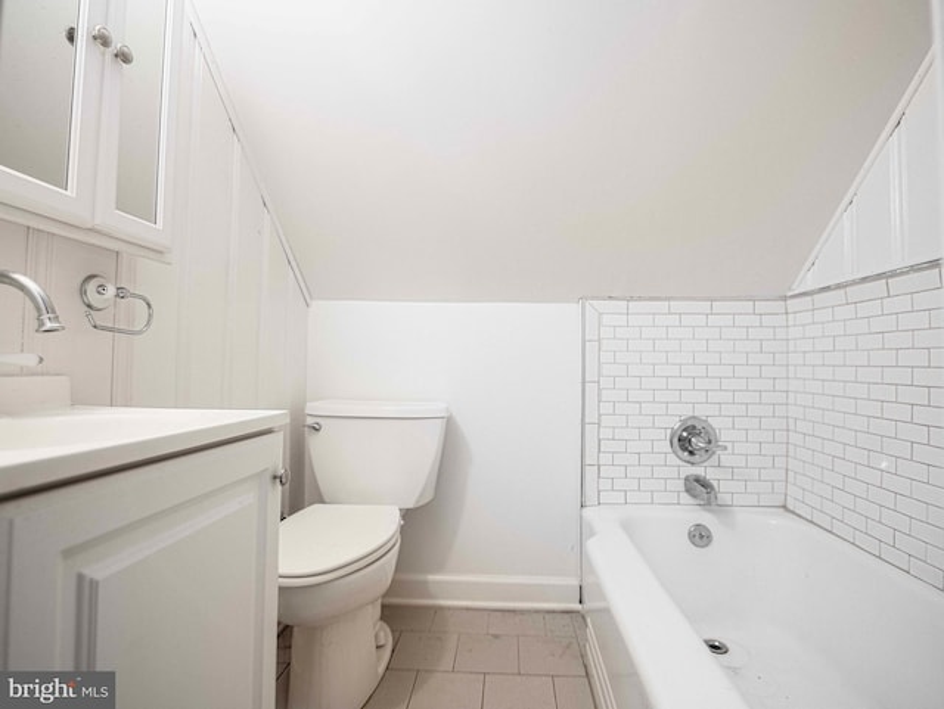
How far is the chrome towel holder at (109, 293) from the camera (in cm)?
84.0
